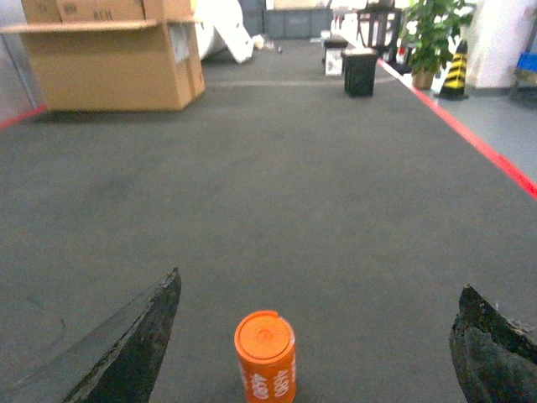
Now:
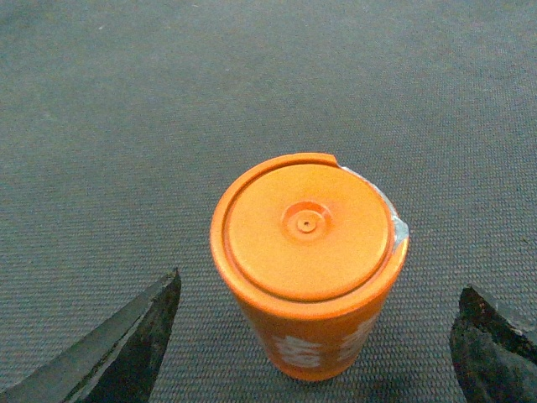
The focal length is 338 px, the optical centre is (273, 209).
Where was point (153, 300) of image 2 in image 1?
on the gripper
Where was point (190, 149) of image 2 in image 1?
[218, 290]
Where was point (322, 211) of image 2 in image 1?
[269, 332]
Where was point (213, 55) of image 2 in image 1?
[235, 230]
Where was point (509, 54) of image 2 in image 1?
[399, 248]
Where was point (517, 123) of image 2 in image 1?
[391, 291]
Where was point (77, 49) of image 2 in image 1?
[153, 214]
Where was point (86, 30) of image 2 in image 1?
[158, 201]
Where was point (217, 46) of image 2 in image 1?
[238, 223]
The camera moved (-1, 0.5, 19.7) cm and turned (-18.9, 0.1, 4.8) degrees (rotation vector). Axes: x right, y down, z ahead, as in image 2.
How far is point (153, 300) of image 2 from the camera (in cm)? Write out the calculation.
In image 1: it moves with the camera, so can't triangulate
Depth by eye ≈ 8.2 cm
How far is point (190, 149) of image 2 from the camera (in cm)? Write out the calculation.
In image 1: (218, 290)
Lens distortion: small
With the camera's turn undone = (218, 290) rotated by (18.9, -0.1, -4.8) degrees = (221, 181)
Parallax in y = 181 - 149 = 32 px
Pixels from centre = 181 - 209 = -28 px
Depth = (focal length * move down - pixels from centre * move ahead) / parallax = (338 * 0.5 - (-28) * 19.7) / 32 = (169 - (-551.6)) / 32 = 720.6 / 32 = 22.5 cm
